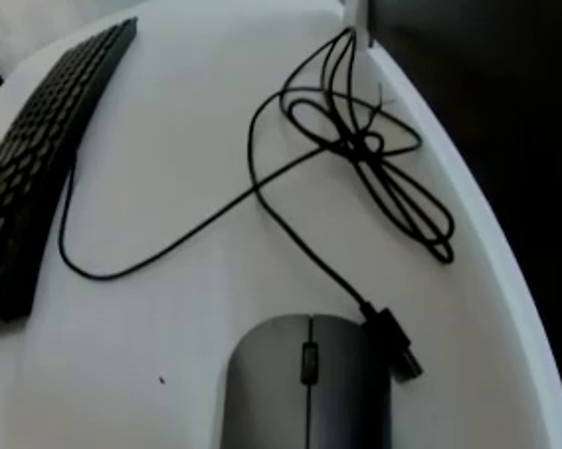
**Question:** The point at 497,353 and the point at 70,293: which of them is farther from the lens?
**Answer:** The point at 70,293

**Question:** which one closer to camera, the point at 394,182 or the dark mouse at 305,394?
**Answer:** The dark mouse at 305,394

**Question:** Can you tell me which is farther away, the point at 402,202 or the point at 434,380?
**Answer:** The point at 402,202

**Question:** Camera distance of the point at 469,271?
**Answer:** 13.0 centimeters

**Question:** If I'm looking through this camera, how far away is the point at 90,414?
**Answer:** 11.0 centimeters

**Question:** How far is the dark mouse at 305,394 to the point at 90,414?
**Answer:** 11.0 centimeters

